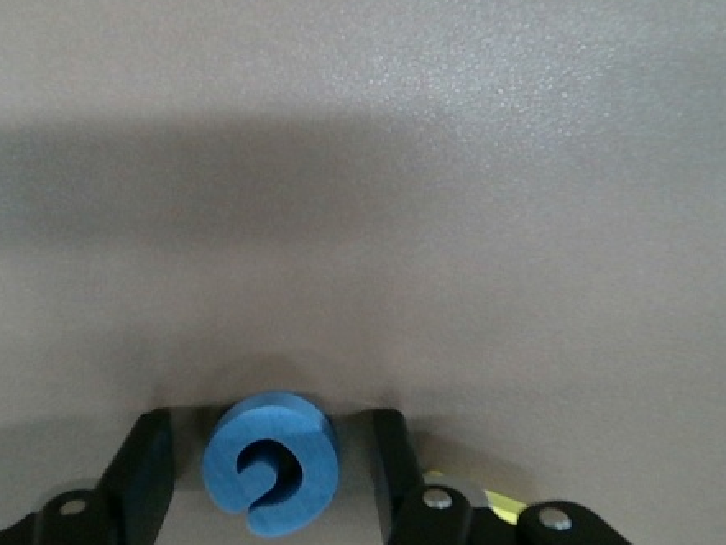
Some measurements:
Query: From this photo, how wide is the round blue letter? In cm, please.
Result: 3.2 centimetres wide.
